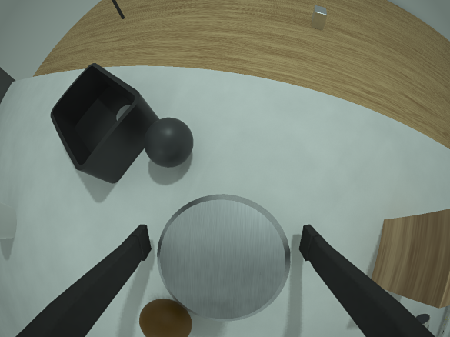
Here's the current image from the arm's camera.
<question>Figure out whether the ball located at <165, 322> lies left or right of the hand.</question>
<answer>left</answer>
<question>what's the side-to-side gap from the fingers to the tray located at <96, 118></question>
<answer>15.5 cm left</answer>
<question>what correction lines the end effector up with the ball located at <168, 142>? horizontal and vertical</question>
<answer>3.9 cm left, 6.5 cm up</answer>
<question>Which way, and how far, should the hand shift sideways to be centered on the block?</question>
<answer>12.9 cm right</answer>
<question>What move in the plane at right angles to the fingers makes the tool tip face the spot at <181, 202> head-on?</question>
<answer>3.6 cm left, 1.5 cm up</answer>
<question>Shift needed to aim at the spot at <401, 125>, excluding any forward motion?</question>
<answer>19.8 cm right, 8.9 cm up</answer>
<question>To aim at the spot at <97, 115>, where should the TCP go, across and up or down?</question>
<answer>15.5 cm left, 9.7 cm up</answer>
